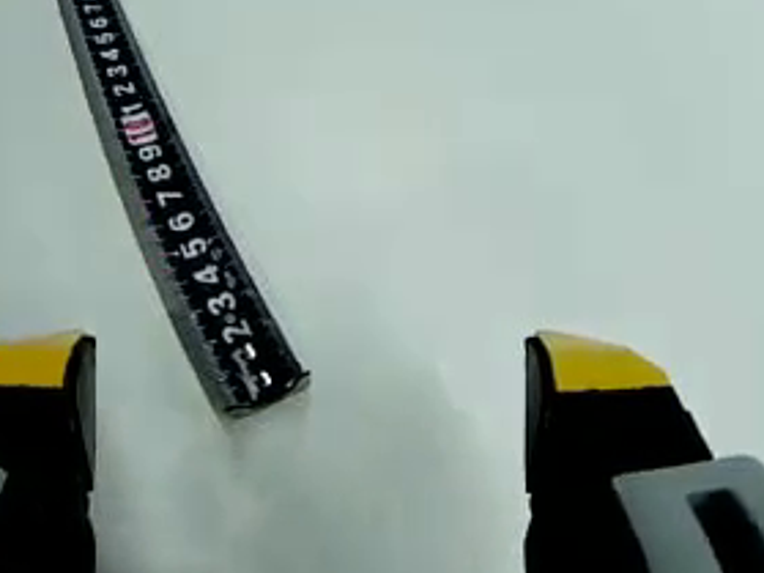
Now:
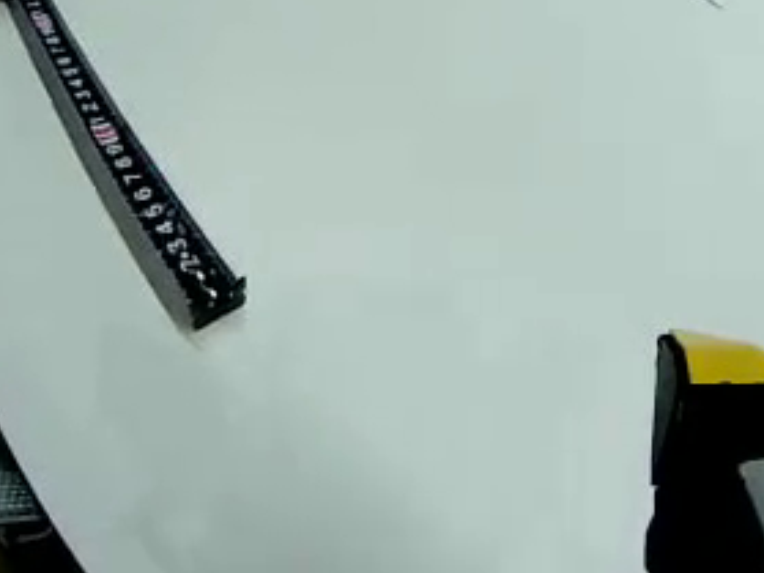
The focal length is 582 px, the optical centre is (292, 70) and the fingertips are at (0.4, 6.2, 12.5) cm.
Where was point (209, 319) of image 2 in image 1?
[253, 407]
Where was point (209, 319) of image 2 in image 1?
[253, 407]
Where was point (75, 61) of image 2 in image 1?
[113, 23]
